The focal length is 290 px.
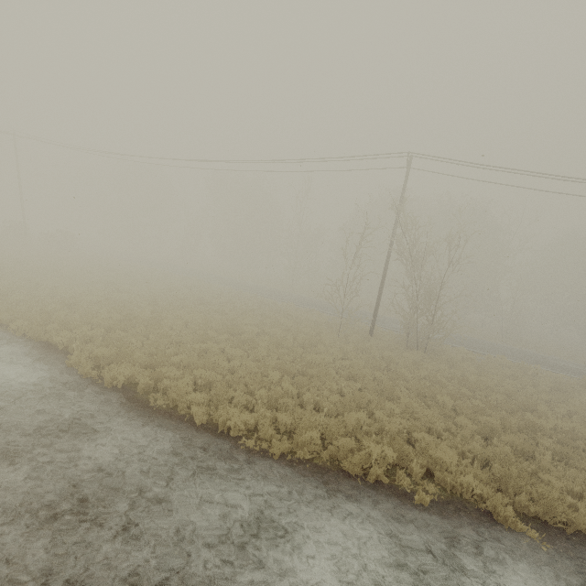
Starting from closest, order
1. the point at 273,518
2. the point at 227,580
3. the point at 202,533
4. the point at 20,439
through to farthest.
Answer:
the point at 227,580
the point at 202,533
the point at 273,518
the point at 20,439

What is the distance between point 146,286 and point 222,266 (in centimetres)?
3370

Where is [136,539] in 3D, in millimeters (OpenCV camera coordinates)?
(-2581, 4079, 4844)

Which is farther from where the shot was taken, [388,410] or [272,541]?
[388,410]

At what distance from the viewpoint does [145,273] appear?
29703 mm

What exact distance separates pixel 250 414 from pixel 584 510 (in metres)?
8.58

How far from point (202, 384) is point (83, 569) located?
18.0ft

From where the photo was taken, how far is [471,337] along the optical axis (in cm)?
2859

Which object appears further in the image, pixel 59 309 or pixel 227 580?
pixel 59 309

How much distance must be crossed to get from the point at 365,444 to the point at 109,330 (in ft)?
37.5

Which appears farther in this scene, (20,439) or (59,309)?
(59,309)

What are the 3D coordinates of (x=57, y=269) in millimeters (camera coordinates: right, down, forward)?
(-17389, -1722, 21609)

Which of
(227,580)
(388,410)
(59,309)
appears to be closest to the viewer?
(227,580)

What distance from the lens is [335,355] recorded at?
15.1 metres

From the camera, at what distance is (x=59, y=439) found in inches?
261

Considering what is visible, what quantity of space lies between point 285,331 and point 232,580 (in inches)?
498

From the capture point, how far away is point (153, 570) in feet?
14.6

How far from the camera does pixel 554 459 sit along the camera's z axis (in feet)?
31.6

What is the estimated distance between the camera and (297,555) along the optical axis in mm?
5137

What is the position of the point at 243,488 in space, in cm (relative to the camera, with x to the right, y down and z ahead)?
(-107, 419, 627)

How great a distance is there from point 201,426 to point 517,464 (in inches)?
342
